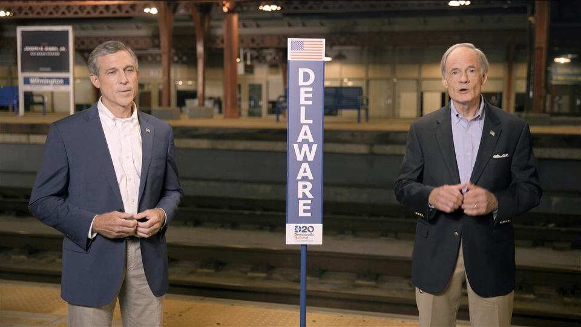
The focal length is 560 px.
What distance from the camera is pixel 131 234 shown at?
2.51 m

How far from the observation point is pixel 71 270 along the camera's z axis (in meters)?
2.58

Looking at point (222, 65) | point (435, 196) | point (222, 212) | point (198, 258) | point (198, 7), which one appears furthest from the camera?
point (222, 65)

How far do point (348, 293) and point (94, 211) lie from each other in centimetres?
331

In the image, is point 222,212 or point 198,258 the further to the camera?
point 222,212

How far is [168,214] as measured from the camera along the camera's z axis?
8.86 feet

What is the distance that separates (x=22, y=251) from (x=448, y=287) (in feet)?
19.3

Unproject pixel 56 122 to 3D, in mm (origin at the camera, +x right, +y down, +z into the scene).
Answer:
(-1073, -190, 2588)

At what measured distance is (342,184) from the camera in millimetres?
9383

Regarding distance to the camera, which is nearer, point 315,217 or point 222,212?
point 315,217

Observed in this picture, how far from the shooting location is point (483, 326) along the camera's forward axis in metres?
2.64

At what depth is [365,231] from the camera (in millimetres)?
7660

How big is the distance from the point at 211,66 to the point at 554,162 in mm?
23462

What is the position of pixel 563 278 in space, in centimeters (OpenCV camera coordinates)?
(265, 112, 549)

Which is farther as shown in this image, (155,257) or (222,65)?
(222,65)

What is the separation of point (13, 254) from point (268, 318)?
3.86m

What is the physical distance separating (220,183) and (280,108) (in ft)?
27.1

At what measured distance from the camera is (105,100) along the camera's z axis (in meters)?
2.62

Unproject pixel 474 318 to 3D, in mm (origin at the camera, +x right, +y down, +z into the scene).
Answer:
(867, 728, 2656)

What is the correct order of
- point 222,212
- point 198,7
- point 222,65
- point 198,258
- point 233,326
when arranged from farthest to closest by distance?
point 222,65, point 198,7, point 222,212, point 198,258, point 233,326

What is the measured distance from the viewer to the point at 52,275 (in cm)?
602

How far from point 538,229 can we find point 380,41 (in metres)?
19.6

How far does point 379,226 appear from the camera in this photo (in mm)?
7441
